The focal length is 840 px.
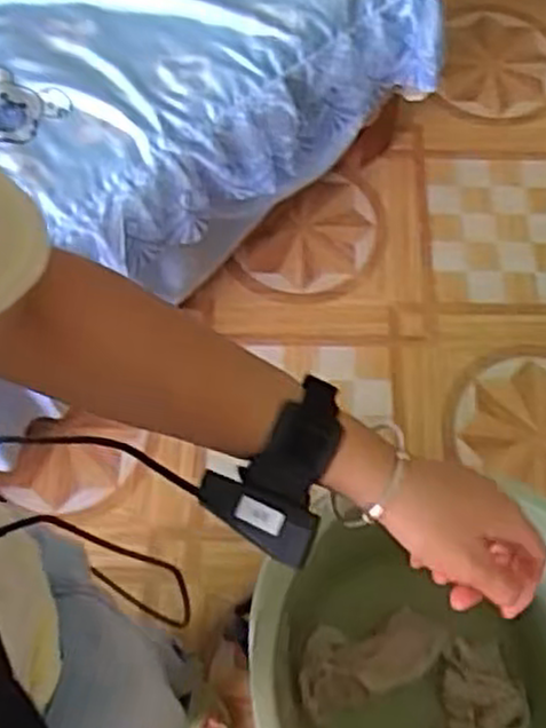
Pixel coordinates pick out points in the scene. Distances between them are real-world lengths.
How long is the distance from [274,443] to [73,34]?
0.95 metres

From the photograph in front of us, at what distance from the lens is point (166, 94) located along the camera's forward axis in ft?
3.79

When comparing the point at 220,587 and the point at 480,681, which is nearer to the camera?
the point at 480,681

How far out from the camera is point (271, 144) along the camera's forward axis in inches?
49.22

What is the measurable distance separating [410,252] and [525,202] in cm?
26.2

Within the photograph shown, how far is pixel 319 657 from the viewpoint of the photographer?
93.4 cm

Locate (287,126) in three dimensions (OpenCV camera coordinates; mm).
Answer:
(23, -367, 1266)

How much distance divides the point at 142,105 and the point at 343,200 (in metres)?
0.62

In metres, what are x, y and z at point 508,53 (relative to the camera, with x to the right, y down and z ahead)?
(0.530, -0.697, 1.824)

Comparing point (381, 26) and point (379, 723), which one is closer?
point (379, 723)

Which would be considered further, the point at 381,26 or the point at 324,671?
the point at 381,26

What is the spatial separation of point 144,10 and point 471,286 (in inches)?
32.11

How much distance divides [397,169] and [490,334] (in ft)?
1.31

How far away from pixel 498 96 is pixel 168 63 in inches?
37.41

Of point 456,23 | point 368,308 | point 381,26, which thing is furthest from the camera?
point 456,23

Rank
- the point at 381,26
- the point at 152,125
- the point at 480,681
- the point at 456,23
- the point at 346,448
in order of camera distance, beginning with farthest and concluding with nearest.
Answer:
the point at 456,23 → the point at 381,26 → the point at 152,125 → the point at 480,681 → the point at 346,448

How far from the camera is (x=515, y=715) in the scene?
0.88 meters

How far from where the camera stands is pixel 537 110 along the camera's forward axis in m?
1.79

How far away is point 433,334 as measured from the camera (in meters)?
1.58

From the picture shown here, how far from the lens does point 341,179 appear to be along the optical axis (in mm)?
1711

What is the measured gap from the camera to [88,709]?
22.70 inches

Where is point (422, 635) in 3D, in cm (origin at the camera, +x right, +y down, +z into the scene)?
(16.3, 29.2, 94.6)

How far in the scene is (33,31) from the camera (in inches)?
46.87
